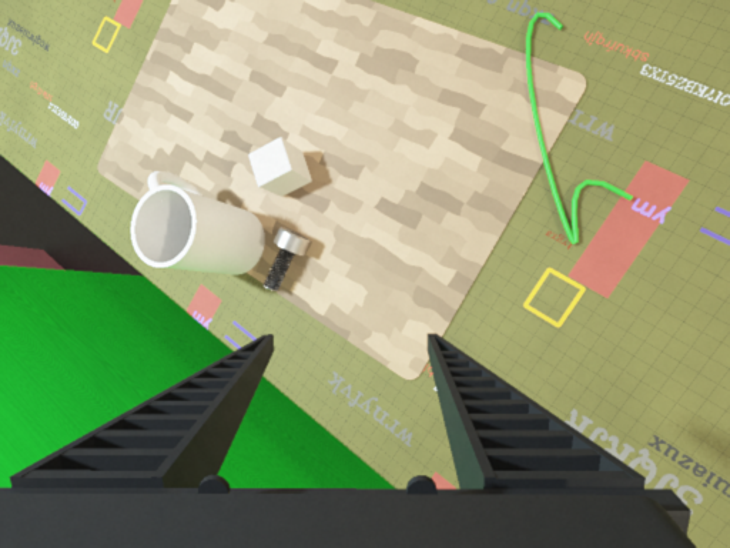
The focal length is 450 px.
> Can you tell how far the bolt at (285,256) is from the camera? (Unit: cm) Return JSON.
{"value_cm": 40}
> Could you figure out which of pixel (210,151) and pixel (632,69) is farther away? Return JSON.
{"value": "pixel (210,151)"}
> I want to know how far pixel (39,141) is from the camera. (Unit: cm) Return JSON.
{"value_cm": 56}
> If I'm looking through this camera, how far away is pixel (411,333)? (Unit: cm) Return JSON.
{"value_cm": 38}
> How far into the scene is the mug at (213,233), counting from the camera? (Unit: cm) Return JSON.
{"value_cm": 36}
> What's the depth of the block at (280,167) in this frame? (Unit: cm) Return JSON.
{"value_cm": 39}
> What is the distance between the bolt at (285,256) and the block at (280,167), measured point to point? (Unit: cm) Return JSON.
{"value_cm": 8}
